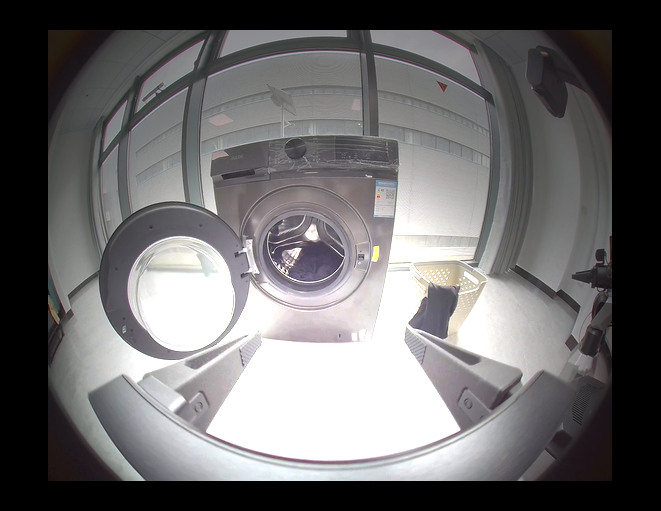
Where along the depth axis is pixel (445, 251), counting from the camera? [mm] Looks like 1373mm.
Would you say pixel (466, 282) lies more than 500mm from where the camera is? Yep
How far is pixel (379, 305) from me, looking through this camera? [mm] I'd say 584mm.
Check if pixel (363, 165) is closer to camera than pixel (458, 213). Yep
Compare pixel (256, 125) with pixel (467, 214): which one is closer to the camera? It looks like pixel (256, 125) is nearer.
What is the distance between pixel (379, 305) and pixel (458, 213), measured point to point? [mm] That's roughly 1396mm.
